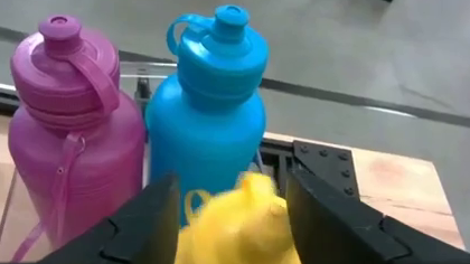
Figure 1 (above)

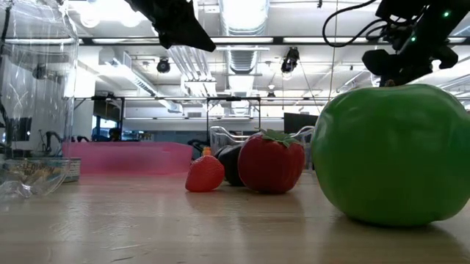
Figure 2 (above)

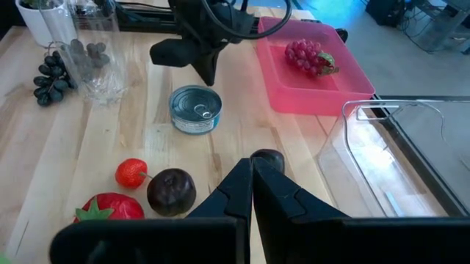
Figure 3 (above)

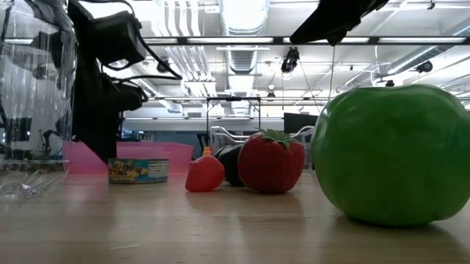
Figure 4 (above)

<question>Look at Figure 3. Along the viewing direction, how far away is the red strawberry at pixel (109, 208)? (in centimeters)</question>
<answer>Around 23.5 cm</answer>
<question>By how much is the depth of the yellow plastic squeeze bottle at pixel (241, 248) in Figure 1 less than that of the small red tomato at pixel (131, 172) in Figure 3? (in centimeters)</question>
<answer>19.3 cm</answer>
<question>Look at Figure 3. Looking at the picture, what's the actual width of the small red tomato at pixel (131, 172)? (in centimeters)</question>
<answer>Around 3.6 cm</answer>
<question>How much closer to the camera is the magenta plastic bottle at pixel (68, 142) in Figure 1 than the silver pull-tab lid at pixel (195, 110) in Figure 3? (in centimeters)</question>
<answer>20.3 cm</answer>
